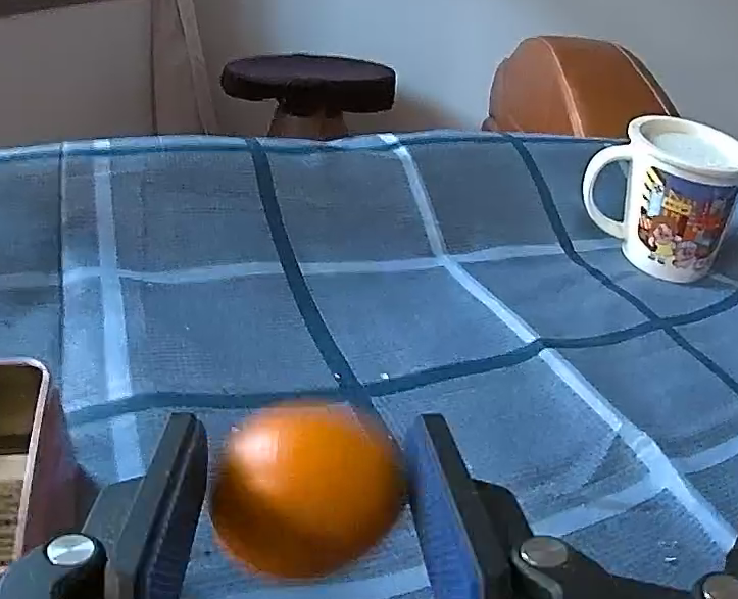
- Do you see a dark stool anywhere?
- yep
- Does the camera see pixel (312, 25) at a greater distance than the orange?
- yep
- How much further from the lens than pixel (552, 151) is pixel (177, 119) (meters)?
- Something like 1.894 m.
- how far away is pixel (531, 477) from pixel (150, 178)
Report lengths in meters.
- It comes to 0.284 m.
